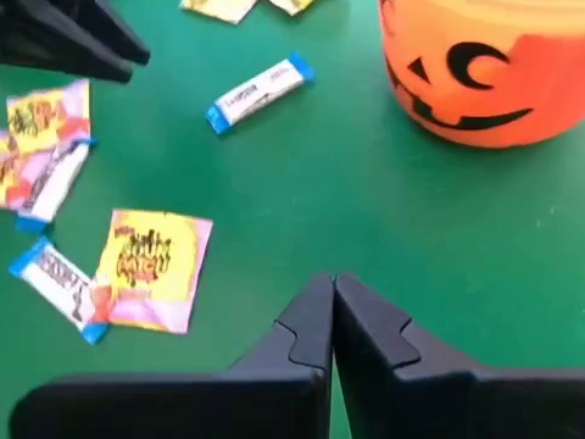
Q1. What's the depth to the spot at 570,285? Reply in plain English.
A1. About 23.4 cm from the camera.

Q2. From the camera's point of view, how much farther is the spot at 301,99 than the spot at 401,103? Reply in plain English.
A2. Looks like 4.5 cm.

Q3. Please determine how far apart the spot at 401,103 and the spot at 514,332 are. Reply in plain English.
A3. The distance is about 16.9 cm.

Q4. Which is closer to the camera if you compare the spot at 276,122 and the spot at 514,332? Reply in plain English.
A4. The closer one is the spot at 514,332.

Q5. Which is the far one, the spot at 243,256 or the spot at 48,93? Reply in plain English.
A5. the spot at 48,93

